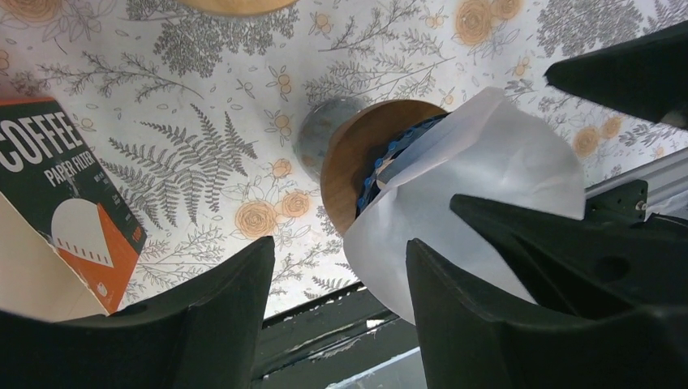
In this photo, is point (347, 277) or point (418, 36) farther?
point (347, 277)

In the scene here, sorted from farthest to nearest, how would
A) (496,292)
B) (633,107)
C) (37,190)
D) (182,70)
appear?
(182,70) → (37,190) → (633,107) → (496,292)

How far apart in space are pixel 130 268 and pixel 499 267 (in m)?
0.25

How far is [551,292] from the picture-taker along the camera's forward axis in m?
0.13

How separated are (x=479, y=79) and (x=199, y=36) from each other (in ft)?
0.89

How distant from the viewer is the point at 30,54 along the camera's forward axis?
0.837ft

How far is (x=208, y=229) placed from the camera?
0.33m

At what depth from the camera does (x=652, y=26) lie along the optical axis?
0.40 meters

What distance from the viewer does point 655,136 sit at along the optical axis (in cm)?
46.0

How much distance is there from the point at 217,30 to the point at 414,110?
189 millimetres

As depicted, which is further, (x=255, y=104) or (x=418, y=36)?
(x=418, y=36)

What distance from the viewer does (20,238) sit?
6.98 inches

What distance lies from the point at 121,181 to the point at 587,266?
0.33 m

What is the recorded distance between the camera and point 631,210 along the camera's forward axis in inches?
18.78

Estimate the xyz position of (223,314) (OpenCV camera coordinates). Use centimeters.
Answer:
(-3.1, 2.9, 8.8)

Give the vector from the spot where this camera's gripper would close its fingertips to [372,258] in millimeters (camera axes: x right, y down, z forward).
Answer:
(15, 9, 10)

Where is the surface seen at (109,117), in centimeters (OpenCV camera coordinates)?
(-19.3, -6.6, 28.2)

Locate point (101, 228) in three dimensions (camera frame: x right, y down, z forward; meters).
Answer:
(-0.173, 0.022, 0.244)

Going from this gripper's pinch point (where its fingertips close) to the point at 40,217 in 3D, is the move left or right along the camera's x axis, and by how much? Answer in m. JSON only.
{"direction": "left", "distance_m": 0.163}

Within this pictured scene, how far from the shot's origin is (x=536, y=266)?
127 millimetres

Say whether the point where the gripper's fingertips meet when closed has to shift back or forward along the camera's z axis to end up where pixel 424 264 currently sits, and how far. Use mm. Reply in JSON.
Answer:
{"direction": "back", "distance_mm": 32}

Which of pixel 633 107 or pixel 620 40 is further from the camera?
pixel 620 40

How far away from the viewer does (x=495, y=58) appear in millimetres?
360

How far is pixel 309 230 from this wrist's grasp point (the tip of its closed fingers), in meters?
0.22

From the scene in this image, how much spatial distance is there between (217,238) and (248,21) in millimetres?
198

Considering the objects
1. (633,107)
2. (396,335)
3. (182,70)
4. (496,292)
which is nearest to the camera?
(496,292)

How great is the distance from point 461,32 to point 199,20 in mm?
240
